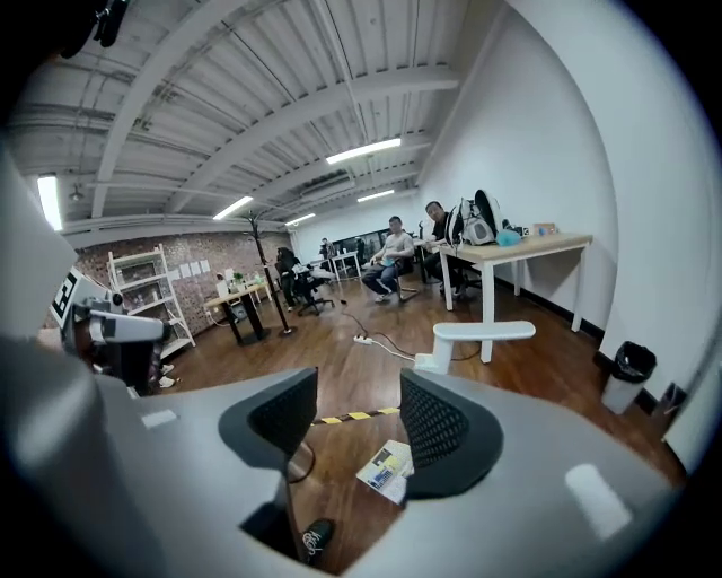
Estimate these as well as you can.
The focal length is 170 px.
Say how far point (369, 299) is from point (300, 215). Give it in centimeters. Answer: Approximately 412.1 cm.
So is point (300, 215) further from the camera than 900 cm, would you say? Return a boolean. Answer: False
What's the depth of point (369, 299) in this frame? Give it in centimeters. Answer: Approximately 286.9 cm.
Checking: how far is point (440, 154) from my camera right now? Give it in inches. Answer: Approximately 104.3 in.
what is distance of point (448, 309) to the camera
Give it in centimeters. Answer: Approximately 181.5 cm.
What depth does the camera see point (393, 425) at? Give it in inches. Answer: Approximately 29.8 in.
